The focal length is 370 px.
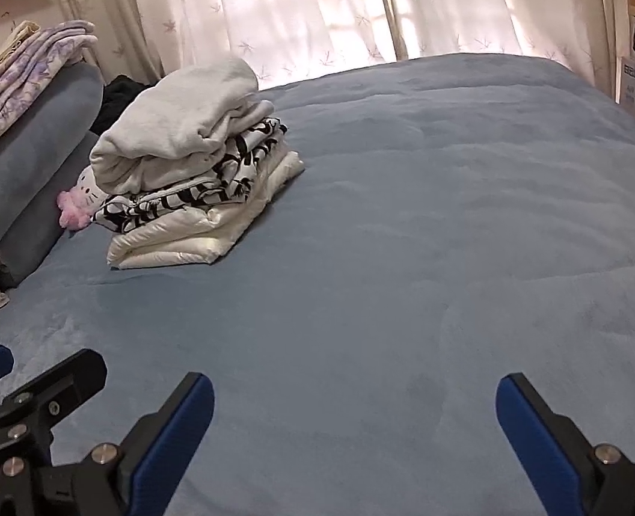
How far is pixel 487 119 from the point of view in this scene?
67.6 centimetres

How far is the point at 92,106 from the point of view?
2.987 feet

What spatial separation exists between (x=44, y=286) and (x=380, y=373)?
0.782 meters

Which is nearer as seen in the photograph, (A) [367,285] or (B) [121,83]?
(A) [367,285]

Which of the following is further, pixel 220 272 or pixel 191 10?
pixel 191 10

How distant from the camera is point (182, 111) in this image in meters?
0.553

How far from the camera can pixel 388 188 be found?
0.574m

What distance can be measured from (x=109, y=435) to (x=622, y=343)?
1.836 ft

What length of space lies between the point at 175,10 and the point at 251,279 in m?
1.383

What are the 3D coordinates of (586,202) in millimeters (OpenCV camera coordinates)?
(379, -84, 420)

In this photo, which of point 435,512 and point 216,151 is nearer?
point 435,512

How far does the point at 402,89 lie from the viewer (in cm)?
93.7

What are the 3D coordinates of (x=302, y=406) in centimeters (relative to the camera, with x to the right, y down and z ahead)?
(-1.6, 14.0, 33.0)

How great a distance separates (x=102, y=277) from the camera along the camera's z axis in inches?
24.68

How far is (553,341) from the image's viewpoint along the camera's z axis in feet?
0.964

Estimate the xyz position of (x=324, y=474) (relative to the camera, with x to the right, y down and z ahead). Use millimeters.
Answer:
(2, 181, 271)

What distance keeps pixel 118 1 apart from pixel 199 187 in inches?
55.58

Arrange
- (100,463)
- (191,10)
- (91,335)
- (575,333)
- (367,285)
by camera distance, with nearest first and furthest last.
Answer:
(100,463) < (575,333) < (367,285) < (91,335) < (191,10)

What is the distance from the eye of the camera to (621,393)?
225 millimetres

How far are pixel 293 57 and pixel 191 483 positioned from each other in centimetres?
144.5

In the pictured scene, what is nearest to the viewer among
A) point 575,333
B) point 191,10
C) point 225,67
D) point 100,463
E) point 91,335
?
point 100,463

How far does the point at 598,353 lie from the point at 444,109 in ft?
2.159

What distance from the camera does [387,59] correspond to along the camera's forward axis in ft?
4.196
